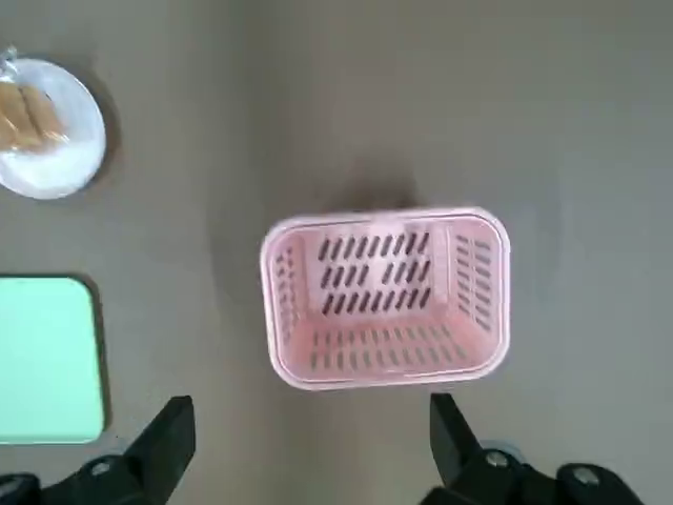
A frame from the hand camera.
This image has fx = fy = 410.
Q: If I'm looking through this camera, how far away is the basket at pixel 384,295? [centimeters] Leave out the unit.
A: 61.0
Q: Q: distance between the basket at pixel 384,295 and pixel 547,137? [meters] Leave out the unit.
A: 0.322
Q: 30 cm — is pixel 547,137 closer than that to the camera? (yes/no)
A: No
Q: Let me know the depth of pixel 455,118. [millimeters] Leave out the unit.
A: 568
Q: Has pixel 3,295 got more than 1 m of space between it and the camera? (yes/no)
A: No
